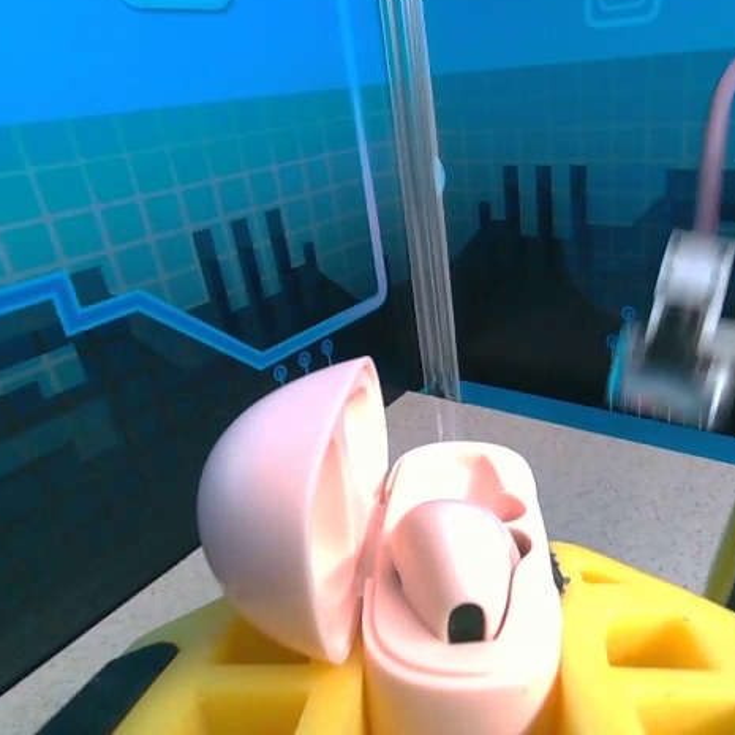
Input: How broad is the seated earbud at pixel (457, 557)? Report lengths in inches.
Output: 0.5in
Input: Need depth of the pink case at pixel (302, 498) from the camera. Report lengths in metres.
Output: 0.056m
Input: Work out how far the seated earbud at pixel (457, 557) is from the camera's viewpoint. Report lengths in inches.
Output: 2.3in
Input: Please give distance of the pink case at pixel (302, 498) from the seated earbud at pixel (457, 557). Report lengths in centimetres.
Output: 1.6cm
